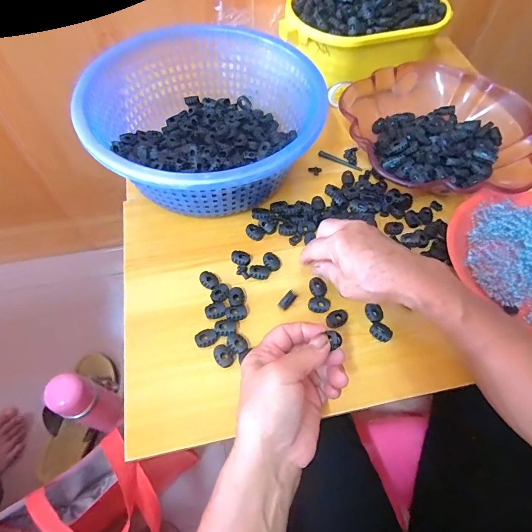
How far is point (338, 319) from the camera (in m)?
0.369
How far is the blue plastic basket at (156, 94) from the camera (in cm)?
44.4
